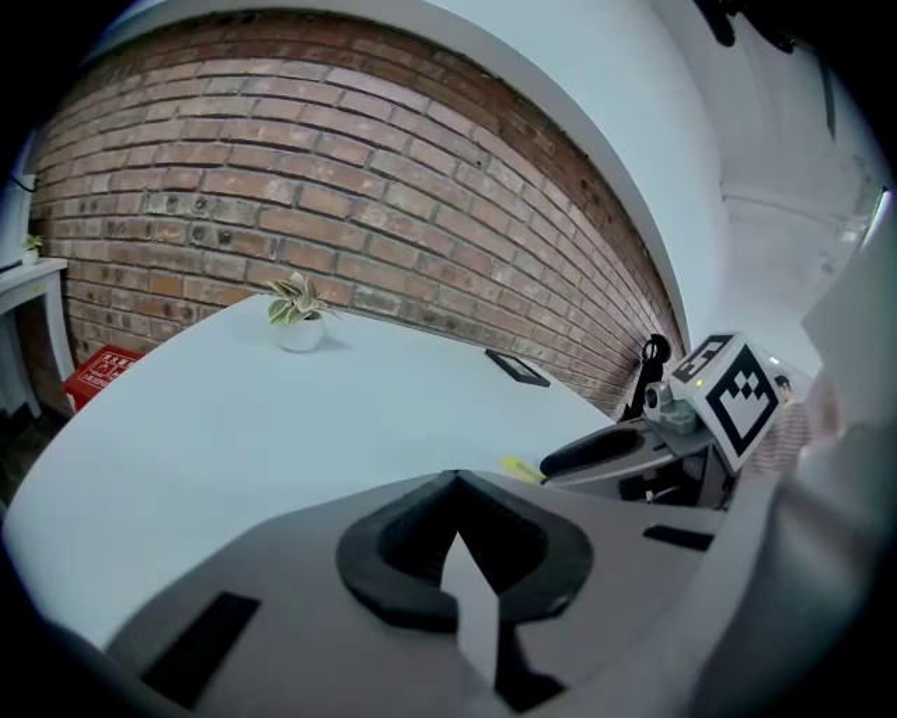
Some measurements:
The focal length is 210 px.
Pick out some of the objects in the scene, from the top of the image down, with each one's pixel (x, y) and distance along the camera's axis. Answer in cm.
potted plant: [296, 312], 18.7 cm
black rectangular frame: [505, 362], 49.6 cm
yellow object: [513, 466], 19.2 cm

